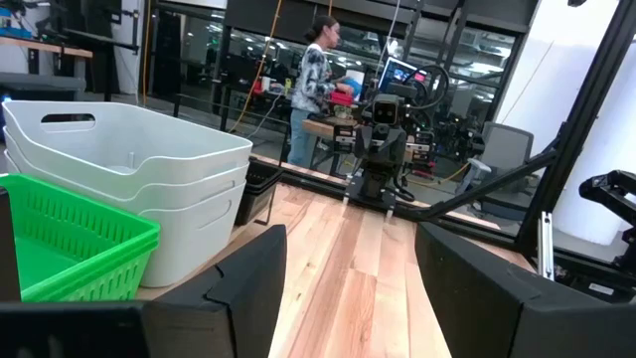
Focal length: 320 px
The lateral shift required before the jaws line up with the green basket near (86, 244) is 24.0 centimeters to the left.
Relative to the jaws, the side-to-side position of the white basket near (120, 152) is 28.3 centimeters to the left.
For the fingertips to be even with the white basket near (120, 152), the arm must advance 32.3 centimeters.
Seen from the wrist camera, the black basket near (256, 192) is offset from the fingertips by 10.4 centimeters to the left.
The approach-axis offset between the TCP and the black basket near (256, 192) is 33.4 centimeters.
